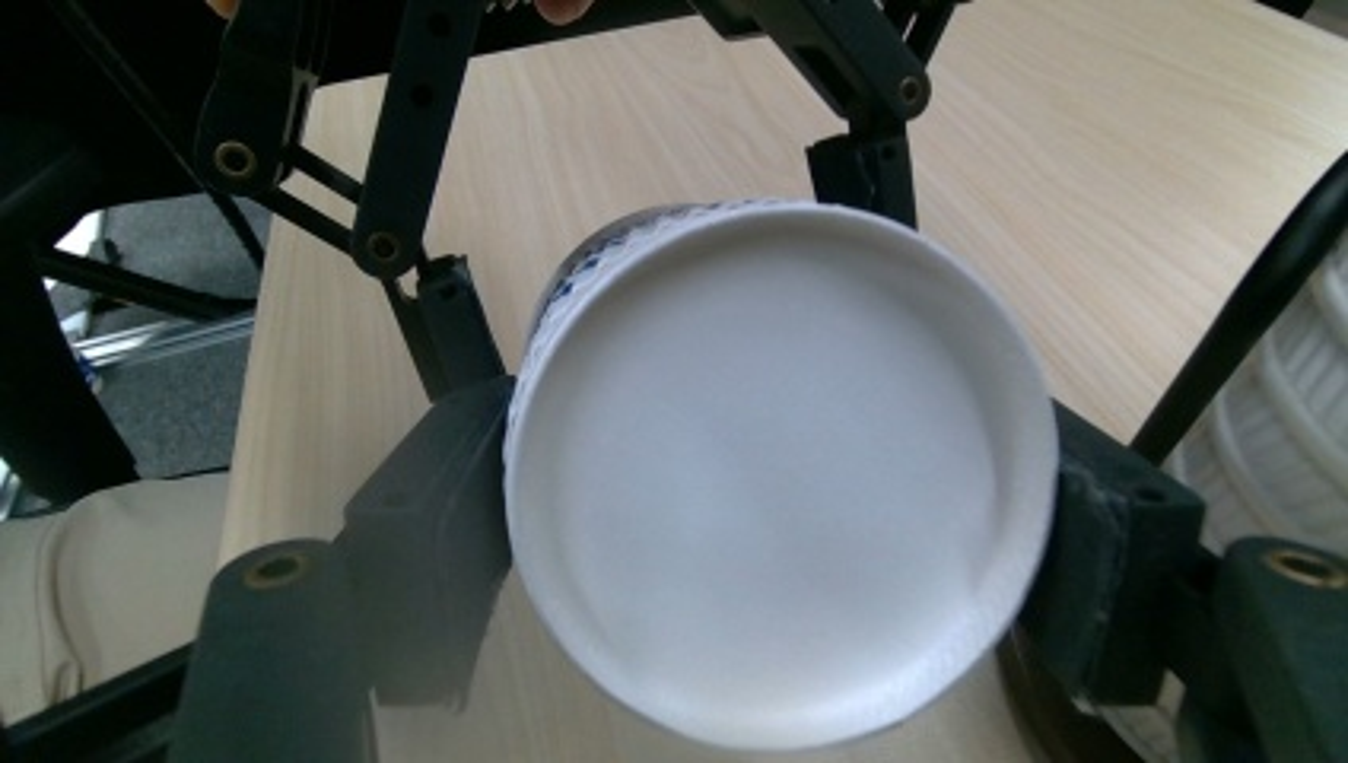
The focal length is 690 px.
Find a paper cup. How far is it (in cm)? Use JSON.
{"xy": [783, 437], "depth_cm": 7.4}
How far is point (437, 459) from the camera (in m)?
0.076
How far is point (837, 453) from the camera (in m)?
0.075
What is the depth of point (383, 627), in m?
0.068
